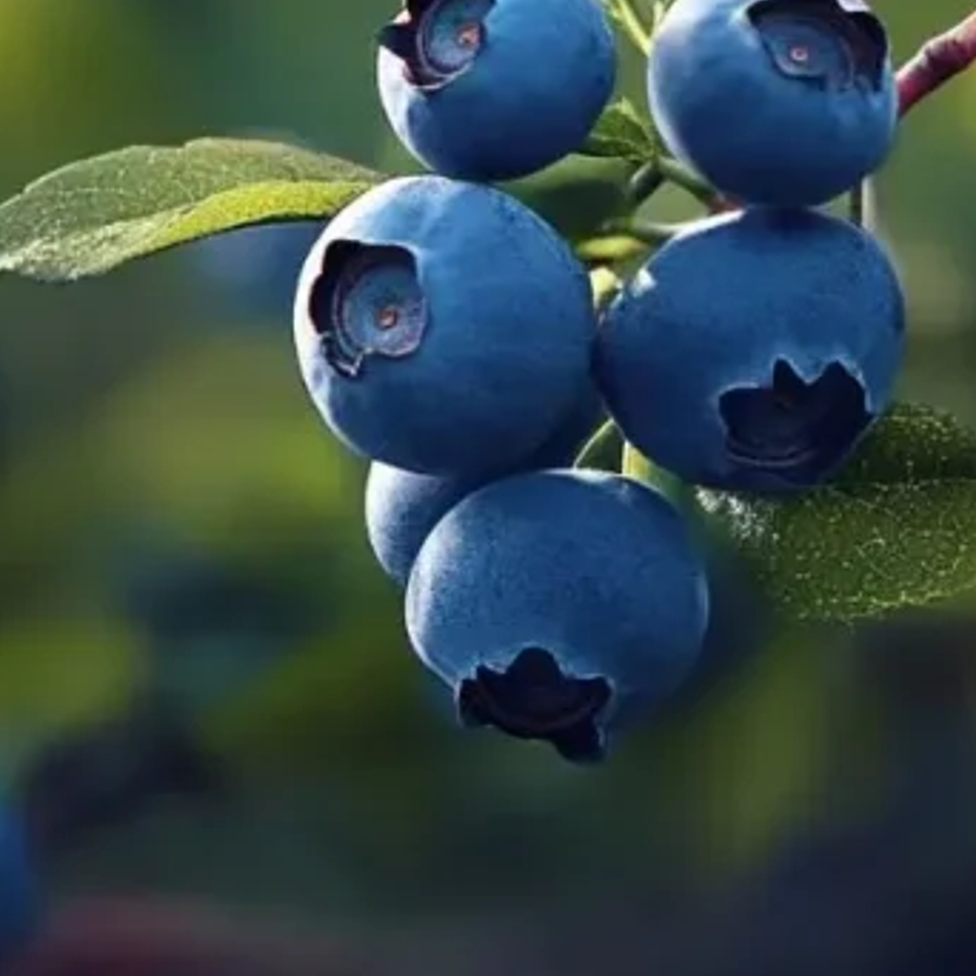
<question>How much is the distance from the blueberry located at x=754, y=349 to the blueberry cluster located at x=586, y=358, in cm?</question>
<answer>around 1.0 centimeters</answer>
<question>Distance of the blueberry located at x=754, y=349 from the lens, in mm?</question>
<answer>around 215 millimeters</answer>
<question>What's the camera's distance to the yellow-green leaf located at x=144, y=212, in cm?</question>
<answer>around 21.9 centimeters</answer>
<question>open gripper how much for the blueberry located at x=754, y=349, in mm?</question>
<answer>around 15 millimeters</answer>
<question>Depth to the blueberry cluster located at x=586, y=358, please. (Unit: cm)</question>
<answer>around 22.0 centimeters</answer>
